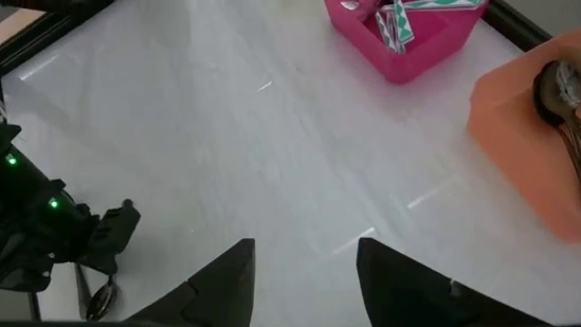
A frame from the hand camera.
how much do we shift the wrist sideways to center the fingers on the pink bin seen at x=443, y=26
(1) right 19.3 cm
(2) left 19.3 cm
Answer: (1)
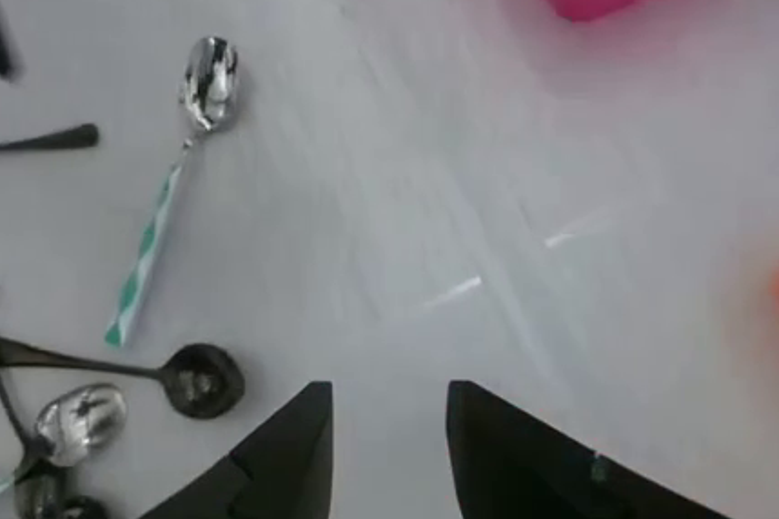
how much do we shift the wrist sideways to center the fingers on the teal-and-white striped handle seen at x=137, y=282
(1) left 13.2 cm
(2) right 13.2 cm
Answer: (1)
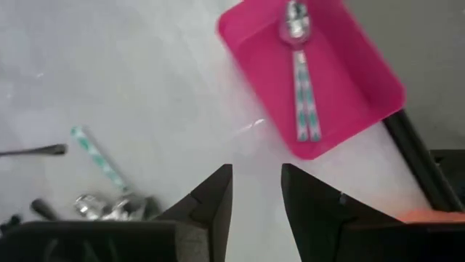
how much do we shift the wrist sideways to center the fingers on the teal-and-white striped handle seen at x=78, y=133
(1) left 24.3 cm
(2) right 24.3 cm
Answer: (1)
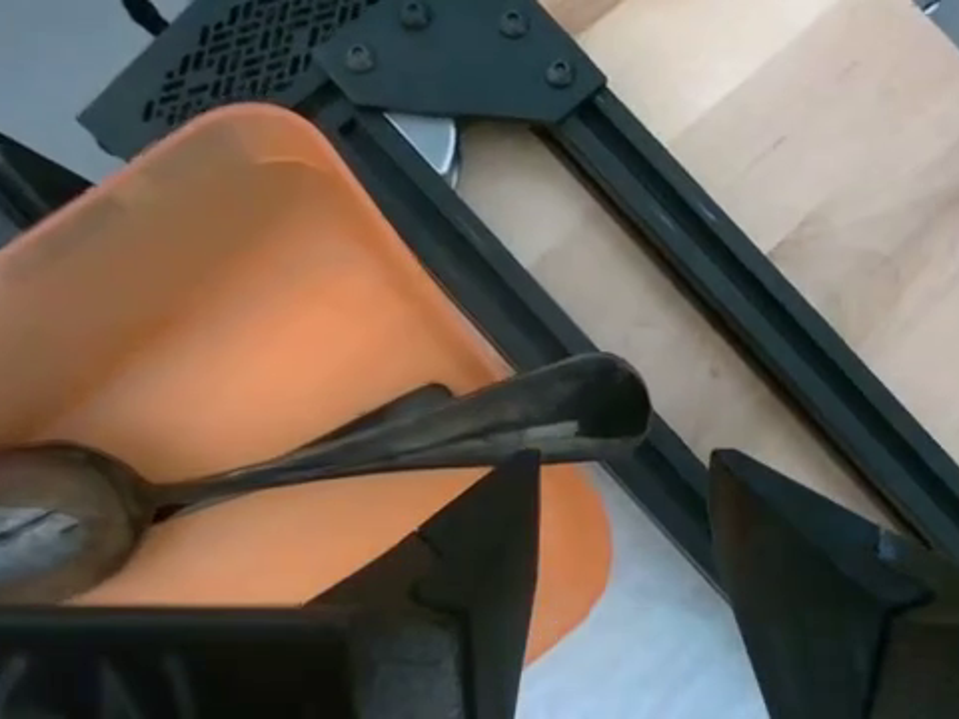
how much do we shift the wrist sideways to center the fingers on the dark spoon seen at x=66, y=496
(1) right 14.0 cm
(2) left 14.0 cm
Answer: (2)
